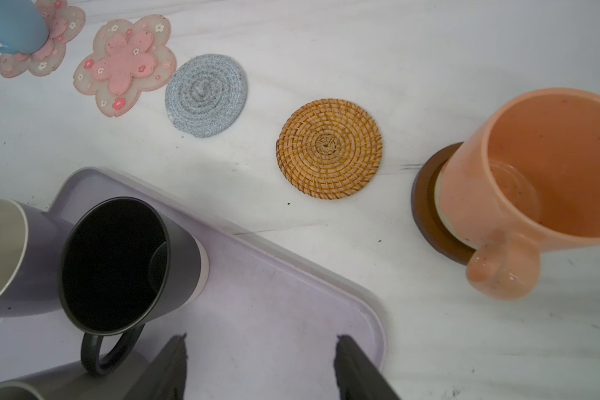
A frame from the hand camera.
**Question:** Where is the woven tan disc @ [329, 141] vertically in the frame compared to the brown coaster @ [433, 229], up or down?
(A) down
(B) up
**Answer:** (B)

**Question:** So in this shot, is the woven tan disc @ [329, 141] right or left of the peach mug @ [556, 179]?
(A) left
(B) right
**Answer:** (A)

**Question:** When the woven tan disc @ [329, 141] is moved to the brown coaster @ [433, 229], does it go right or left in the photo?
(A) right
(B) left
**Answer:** (A)

